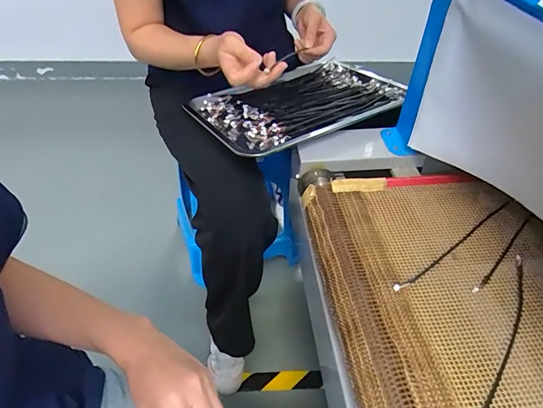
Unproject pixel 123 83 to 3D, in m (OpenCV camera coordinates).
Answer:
(-0.816, -0.663, 2.054)

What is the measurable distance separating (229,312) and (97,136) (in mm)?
1797

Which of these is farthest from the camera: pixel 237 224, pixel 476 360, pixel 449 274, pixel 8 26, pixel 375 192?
pixel 8 26

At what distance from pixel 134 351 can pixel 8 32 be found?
7.408ft

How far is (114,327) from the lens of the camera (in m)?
0.34

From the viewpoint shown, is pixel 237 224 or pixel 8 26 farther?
pixel 8 26

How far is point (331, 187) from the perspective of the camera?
574mm

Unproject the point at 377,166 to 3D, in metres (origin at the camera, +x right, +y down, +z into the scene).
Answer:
(0.177, -0.062, 0.620)

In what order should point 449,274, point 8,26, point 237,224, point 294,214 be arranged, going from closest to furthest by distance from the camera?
point 449,274 < point 237,224 < point 294,214 < point 8,26

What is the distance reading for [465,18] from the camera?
46.9cm

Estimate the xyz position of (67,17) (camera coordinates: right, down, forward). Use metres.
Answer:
(-1.034, -0.946, 1.894)

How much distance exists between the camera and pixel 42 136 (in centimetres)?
212.8

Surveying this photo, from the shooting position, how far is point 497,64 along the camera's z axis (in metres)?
0.44

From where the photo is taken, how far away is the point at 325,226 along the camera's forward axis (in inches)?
20.84

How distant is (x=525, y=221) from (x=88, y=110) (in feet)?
7.17

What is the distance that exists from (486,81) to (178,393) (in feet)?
1.60

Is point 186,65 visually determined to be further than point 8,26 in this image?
No

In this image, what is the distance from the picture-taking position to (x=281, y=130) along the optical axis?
0.64 meters

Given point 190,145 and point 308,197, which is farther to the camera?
point 190,145

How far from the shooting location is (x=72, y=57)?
6.452ft

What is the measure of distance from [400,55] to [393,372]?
63.92 inches

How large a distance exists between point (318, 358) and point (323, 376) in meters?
0.05

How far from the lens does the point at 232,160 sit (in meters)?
0.65
